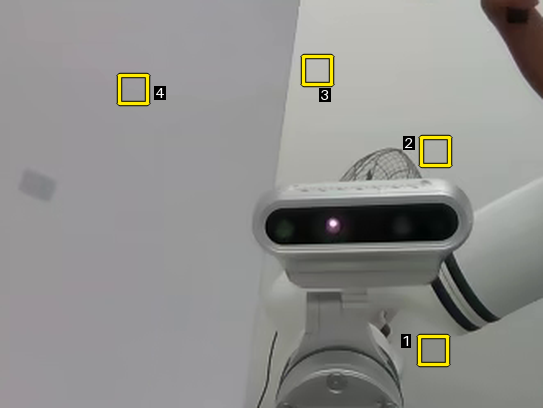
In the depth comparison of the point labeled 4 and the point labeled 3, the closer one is the point labeled 4.
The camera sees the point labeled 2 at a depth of 2.04 m.
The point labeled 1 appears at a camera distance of 2.10 m.
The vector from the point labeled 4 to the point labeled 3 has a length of 1.27 m.
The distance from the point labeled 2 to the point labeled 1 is 0.41 m.
